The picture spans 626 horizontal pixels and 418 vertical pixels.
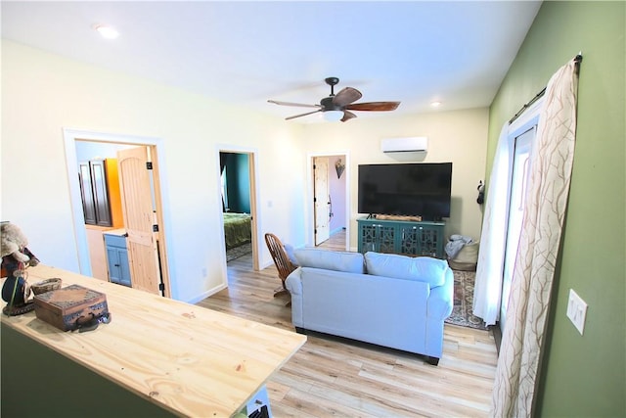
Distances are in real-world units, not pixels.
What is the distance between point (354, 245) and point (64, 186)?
471 cm

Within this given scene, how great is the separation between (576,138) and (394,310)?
5.66 ft

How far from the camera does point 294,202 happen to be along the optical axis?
5.75 meters

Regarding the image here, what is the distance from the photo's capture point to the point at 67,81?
2.36 meters

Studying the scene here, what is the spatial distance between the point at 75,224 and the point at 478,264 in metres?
4.03

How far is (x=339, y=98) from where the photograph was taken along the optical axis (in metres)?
2.84

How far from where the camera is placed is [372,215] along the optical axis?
5422 millimetres

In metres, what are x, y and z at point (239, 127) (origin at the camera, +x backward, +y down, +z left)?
(-4.19, -1.25, 1.14)

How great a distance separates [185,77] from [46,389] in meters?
2.80

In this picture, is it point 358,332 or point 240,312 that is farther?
point 240,312

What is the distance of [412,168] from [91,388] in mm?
4879

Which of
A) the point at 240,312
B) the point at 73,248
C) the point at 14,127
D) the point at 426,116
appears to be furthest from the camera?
the point at 426,116

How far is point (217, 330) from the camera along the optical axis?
1104 mm

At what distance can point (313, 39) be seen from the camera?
2.14 metres

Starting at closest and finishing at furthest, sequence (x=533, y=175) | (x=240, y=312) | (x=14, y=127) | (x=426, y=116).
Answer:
1. (x=533, y=175)
2. (x=14, y=127)
3. (x=240, y=312)
4. (x=426, y=116)

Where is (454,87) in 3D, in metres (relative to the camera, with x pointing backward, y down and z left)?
(-3.46, -1.54, -1.79)

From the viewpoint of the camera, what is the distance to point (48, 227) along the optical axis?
2285 millimetres

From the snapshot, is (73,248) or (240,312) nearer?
(73,248)

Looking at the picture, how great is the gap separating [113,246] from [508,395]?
4.63m

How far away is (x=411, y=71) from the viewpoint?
9.49 ft

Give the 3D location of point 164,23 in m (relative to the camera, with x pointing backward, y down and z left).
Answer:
(-1.89, -1.28, 1.02)

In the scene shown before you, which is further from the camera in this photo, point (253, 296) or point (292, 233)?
point (292, 233)

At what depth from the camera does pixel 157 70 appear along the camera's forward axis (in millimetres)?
2727
